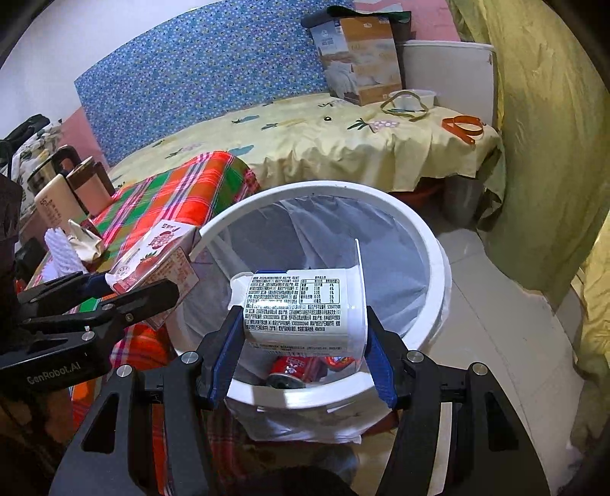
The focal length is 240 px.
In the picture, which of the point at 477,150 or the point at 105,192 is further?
the point at 477,150

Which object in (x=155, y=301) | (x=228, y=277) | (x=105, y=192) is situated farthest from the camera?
(x=105, y=192)

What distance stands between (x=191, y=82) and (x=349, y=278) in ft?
5.120

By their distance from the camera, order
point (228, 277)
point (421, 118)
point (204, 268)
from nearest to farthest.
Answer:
point (204, 268) → point (228, 277) → point (421, 118)

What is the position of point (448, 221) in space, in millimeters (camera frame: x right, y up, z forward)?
(677, 145, 891)

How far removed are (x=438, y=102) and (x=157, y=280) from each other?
4.071 feet

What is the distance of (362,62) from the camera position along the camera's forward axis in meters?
0.818

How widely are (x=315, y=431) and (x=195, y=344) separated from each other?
0.423 ft

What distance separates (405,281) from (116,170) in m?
1.577

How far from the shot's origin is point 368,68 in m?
0.846

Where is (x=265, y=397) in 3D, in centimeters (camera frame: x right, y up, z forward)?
(-1.8, -8.0, 11.3)

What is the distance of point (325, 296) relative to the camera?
0.109m

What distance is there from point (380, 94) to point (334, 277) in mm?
1253

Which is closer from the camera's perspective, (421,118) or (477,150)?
(477,150)

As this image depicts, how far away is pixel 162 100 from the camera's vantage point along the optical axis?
1064 millimetres

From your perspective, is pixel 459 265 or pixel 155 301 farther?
pixel 459 265

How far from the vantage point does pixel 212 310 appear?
22.8 centimetres

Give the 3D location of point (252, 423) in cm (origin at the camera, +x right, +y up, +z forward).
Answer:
(-4.4, -16.4, 18.2)

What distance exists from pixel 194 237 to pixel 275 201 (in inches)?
5.80

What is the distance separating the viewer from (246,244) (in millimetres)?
286

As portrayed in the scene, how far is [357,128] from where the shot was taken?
60.7cm

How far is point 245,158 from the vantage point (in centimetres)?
60.4

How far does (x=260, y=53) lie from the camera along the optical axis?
1015 mm
